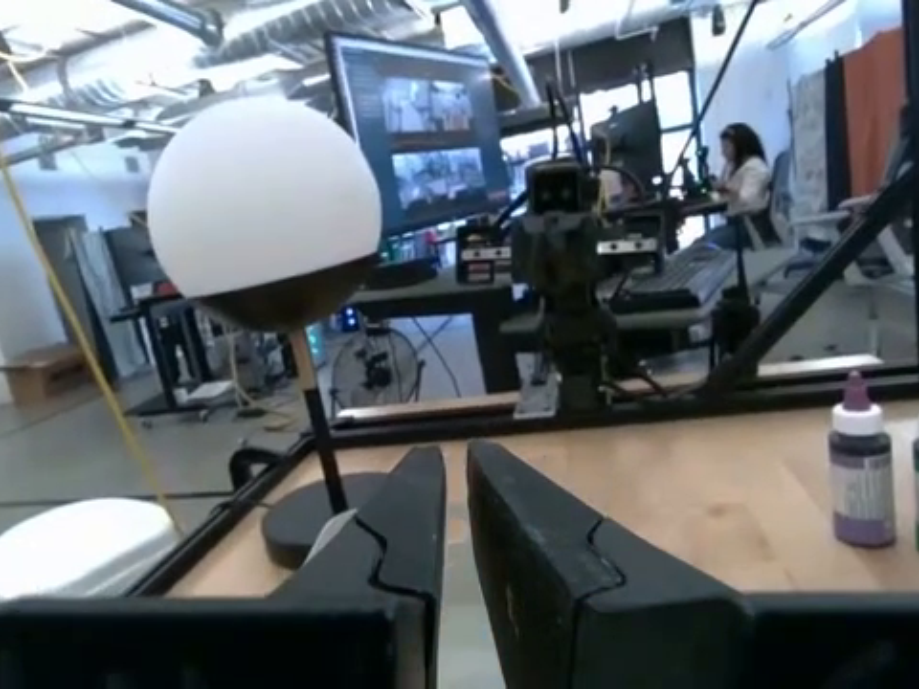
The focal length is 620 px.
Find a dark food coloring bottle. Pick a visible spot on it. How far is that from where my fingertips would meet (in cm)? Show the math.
Where the fingertips would meet: at (449, 460), depth ~ 11.0 cm
Dark food coloring bottle: at (860, 446), depth ~ 40.6 cm
Forward = object depth - fingertip depth = 40.6 - 11.0 = 29.6 cm
Right of the fingertips ~ 30.0 cm
Down from the fingertips ~ 4.4 cm
Distance = sqrt(forward**2 + right**2 + down**2) = sqrt(29.6**2 + 30.0**2 + 4.4**2) = 42.4 cm
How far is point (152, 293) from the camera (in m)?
4.989
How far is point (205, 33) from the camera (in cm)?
401.5
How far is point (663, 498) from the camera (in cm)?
54.0
